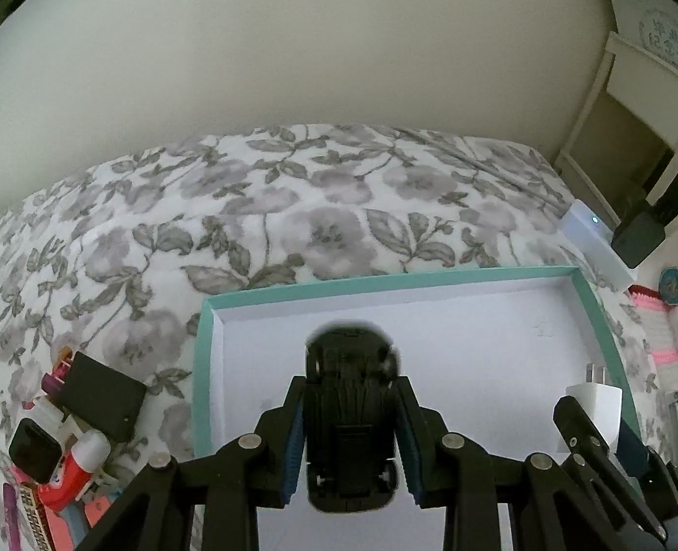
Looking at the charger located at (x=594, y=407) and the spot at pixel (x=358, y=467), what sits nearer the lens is the spot at pixel (x=358, y=467).
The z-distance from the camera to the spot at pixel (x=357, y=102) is 363 millimeters.
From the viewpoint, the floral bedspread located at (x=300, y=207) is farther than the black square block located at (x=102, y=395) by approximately 127 millimeters.
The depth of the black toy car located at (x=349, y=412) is 91 millimeters.
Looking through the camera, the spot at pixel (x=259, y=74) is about 318 millimeters away.
